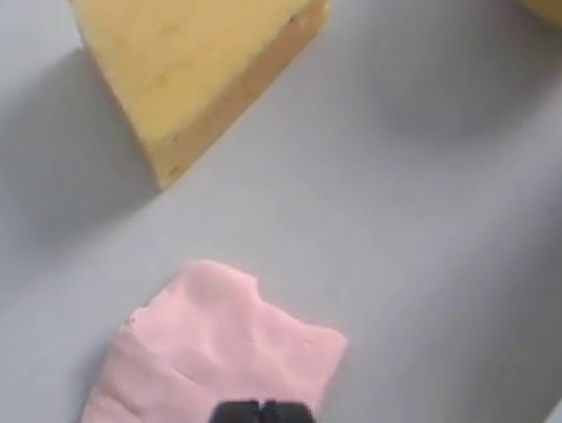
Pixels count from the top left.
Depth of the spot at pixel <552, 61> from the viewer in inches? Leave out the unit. 9.7
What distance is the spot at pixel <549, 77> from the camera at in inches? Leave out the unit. 9.7
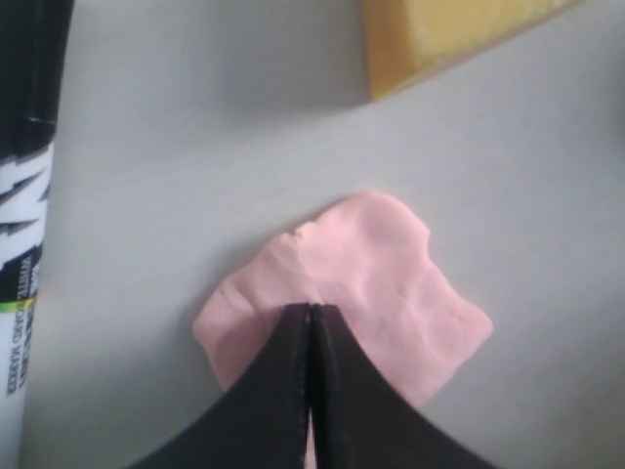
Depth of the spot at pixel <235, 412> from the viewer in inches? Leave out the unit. 2.8
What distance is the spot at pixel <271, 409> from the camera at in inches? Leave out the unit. 2.8
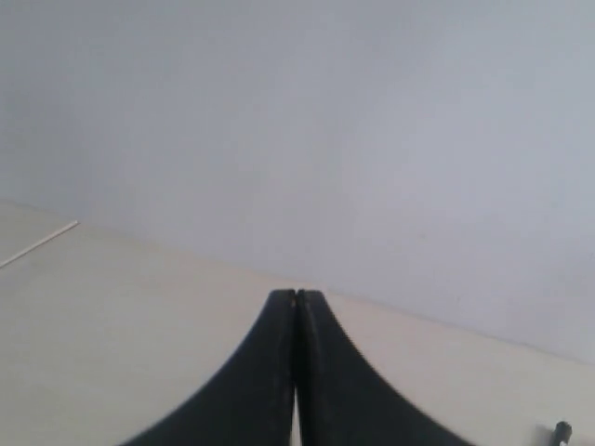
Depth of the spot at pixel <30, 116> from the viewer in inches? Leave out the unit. 26.3
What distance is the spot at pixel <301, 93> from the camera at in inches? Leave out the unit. 23.8
